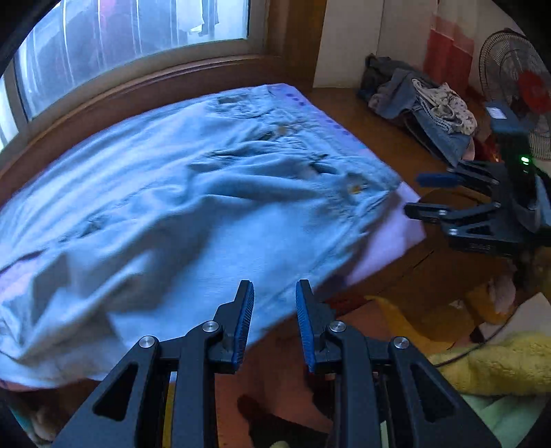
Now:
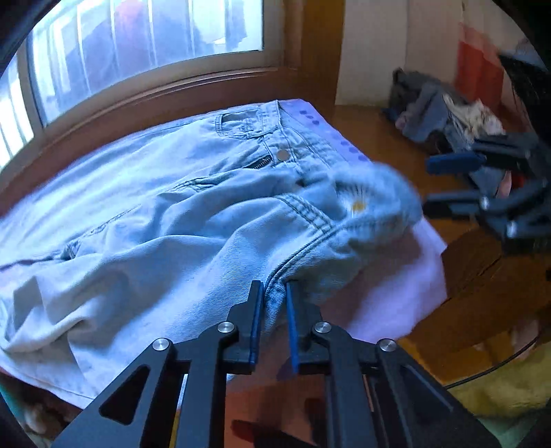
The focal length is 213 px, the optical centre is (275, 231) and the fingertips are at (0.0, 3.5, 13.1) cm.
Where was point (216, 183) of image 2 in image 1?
[236, 155]
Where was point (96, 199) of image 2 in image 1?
[107, 178]
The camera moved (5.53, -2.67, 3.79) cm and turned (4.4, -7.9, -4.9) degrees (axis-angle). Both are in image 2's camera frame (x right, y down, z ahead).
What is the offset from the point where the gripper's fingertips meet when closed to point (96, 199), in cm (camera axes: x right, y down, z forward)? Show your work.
In image 1: (107, 178)
Lens distortion: too large to triangulate
Depth ≈ 21.2 cm
Right of the camera ≈ -24.5 cm
Down from the camera ≈ -4.4 cm
Offset = (right, down, depth) − fingertips = (-24.5, -4.4, 21.2) − (0.0, 3.5, 13.1) = (-24.5, -7.9, 8.1) cm
Between the fingers? no
